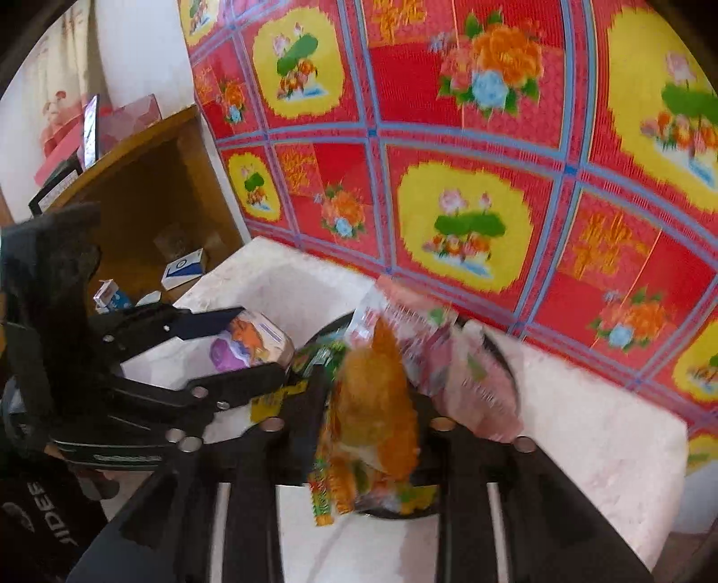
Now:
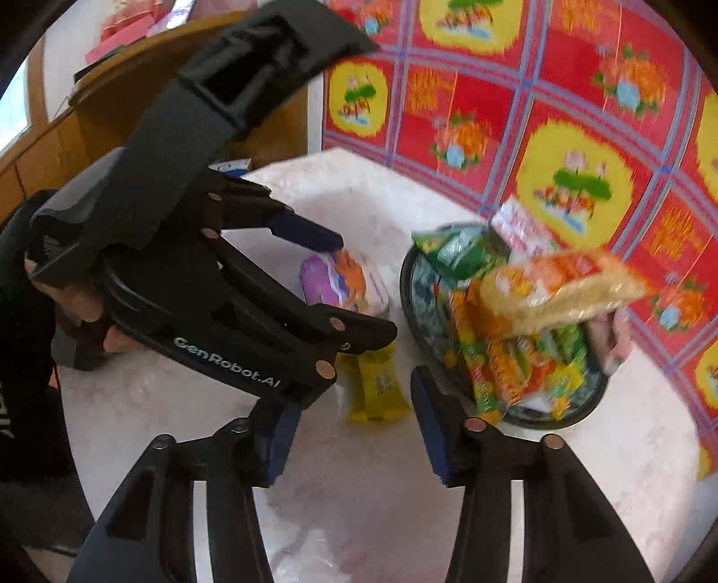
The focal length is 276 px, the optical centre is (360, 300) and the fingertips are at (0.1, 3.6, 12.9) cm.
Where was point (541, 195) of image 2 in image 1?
[431, 247]
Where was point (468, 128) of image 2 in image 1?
[342, 198]
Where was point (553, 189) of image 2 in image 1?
[441, 238]
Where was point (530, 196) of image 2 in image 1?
[421, 251]
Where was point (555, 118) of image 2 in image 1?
[414, 161]
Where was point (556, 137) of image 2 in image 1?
[423, 182]
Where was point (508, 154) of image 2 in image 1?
[385, 214]
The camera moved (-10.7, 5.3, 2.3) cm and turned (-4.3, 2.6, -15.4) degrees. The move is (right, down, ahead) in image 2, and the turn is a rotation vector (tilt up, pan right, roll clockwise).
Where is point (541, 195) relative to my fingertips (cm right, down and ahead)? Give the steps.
In image 1: (431, 247)
Lens distortion: too large to triangulate
Depth ≈ 20.2 cm
Right of the camera ≈ 16.9 cm
Down from the camera ≈ -9.8 cm
From the fingertips = (right, down, depth) − fingertips = (16.9, -9.8, 20.2) − (0.1, 3.6, 12.9) = (16.8, -13.4, 7.3) cm
Between the fingers? no
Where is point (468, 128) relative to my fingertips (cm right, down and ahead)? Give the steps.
In image 1: (342, 198)
Lens distortion: too large to triangulate
Depth ≈ 22.1 cm
Right of the camera ≈ 10.8 cm
Down from the camera ≈ -17.2 cm
From the fingertips = (right, down, depth) − fingertips = (10.8, -17.2, 22.1) − (0.1, 3.6, 12.9) = (10.7, -20.8, 9.2) cm
Between the fingers? no
